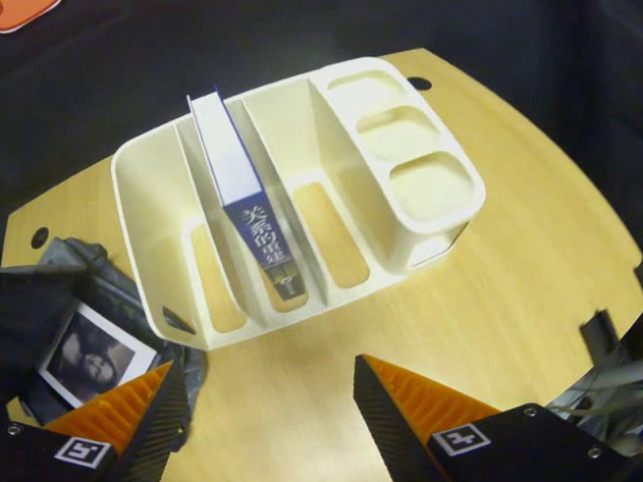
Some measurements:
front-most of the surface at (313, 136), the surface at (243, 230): the surface at (243, 230)
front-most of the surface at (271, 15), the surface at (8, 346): the surface at (8, 346)
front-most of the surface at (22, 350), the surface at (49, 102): the surface at (22, 350)
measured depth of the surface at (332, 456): 31 cm
